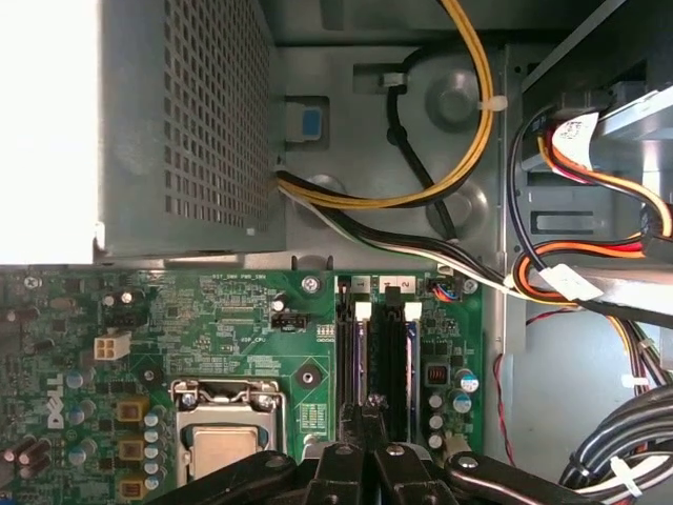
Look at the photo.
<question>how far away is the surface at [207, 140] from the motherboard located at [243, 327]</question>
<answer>Roughly 11.8 cm.</answer>
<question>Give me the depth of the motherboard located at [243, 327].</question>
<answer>Roughly 19.4 cm.</answer>
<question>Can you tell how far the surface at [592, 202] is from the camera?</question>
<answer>Roughly 19.2 cm.</answer>
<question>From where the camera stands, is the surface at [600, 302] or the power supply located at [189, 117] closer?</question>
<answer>The power supply located at [189, 117].</answer>
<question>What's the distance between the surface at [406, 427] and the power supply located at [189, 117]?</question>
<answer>Roughly 14.8 cm.</answer>
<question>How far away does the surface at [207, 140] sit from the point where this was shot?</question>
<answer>Roughly 9.2 cm.</answer>
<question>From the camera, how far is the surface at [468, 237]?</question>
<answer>Roughly 20.1 cm.</answer>
